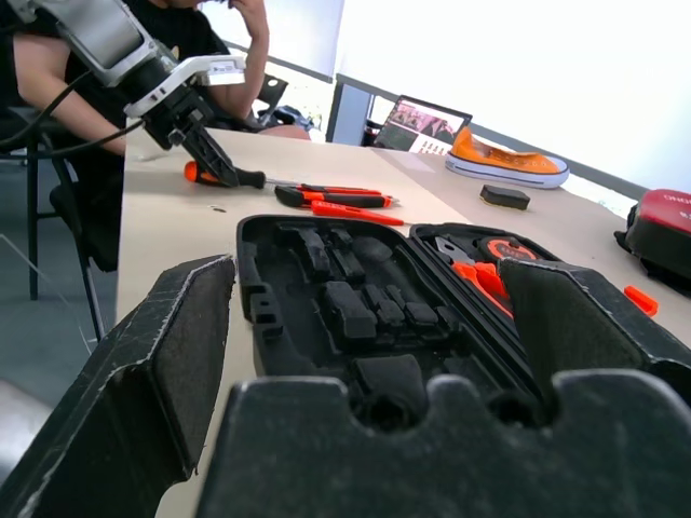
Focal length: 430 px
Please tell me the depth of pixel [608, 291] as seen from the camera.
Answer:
Its depth is about 2.7 inches.
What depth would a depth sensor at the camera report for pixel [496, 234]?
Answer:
The depth is 16.6 inches.
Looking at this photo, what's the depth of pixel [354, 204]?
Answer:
Roughly 19.3 inches from the viewpoint.
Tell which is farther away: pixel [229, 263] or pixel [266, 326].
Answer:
Probably pixel [266, 326].
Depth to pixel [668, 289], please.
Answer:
About 18.7 inches.
